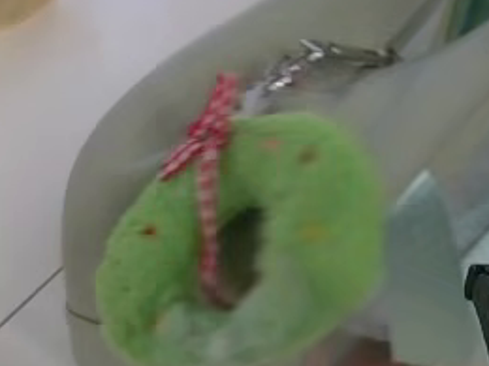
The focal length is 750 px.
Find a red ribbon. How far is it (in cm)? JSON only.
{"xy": [207, 136], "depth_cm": 16.6}
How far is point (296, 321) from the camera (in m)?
0.158
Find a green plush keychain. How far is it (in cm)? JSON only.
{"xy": [292, 211], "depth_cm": 15.3}
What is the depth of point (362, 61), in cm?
20.5
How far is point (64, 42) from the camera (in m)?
0.438
